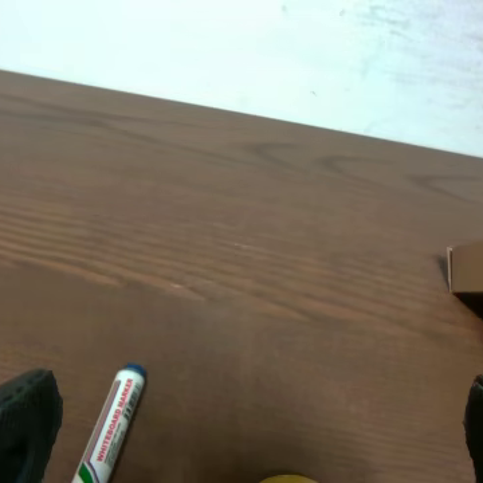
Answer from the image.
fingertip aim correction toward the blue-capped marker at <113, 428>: Left: 7.3 centimetres / down: 10.7 centimetres
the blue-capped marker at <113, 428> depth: 21.7 centimetres
